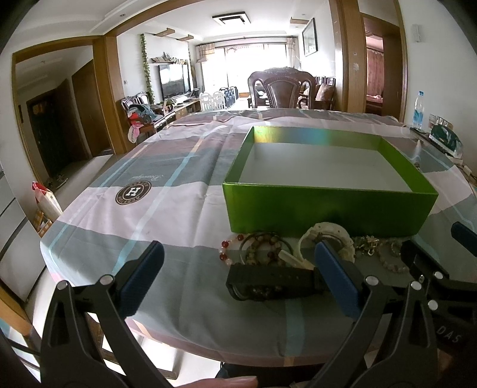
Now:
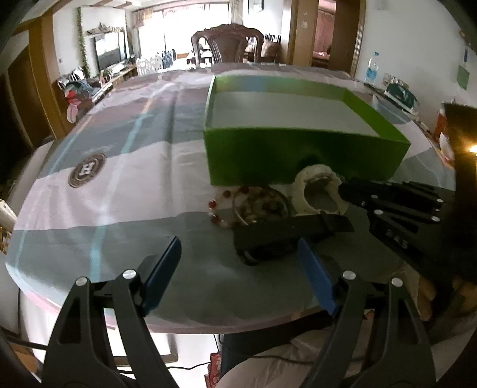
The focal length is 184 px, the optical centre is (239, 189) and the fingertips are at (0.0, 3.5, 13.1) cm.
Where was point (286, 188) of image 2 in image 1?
[296, 240]
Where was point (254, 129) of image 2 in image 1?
[271, 186]
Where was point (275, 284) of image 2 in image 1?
[253, 323]
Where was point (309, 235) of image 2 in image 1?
[295, 287]
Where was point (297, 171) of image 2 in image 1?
[311, 225]
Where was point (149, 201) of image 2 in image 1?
[176, 231]
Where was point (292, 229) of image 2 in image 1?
[278, 277]
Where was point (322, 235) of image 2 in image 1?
[310, 290]
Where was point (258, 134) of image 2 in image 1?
[274, 190]
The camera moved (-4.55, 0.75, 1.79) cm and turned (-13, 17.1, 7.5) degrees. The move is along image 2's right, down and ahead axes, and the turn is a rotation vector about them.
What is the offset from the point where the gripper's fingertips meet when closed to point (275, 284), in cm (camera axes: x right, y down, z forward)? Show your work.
In image 1: (253, 323)
Lens distortion: large, but it mostly cancels out here
With the camera's turn undone = (253, 323) rotated by (13, -17.1, -7.5) degrees = (212, 269)
Shift in x = 212 - 275 = -63 px
Pixels from centre = 212 - 239 = -27 px
Depth = (focal length * move right - pixels from centre * move ahead) / shift = (184 * (-4.55) - (-27) * 1.79) / (-63) = (-837.2 - (-48.33)) / (-63) = -788.87 / (-63) = 12.5 cm
Right of the camera ~ 2.8 cm
Down from the camera ~ 7.3 cm
Offset = (right, down, depth) - fingertips = (2.8, 7.3, 12.5) - (0.0, 3.5, 13.1) = (2.8, 3.8, -0.6) cm
Between the fingers? no
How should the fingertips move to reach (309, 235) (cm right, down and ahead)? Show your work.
In image 1: (295, 287)
Lens distortion: large, but it mostly cancels out here
With the camera's turn undone = (295, 287) rotated by (13, -17.1, -7.5) degrees = (244, 231)
Shift in x = 244 - 309 = -65 px
Pixels from centre = 244 - 239 = 5 px
Depth = (focal length * move right - pixels from centre * move ahead) / shift = (184 * (-4.55) - 5 * 1.79) / (-65) = (-837.2 - 8.95) / (-65) = -846.15 / (-65) = 13.0 cm
Right of the camera ~ 5.4 cm
Down from the camera ~ 3.5 cm
Offset = (right, down, depth) - fingertips = (5.4, 3.5, 13.0) - (0.0, 3.5, 13.1) = (5.4, 0.0, -0.1) cm
Between the fingers? no
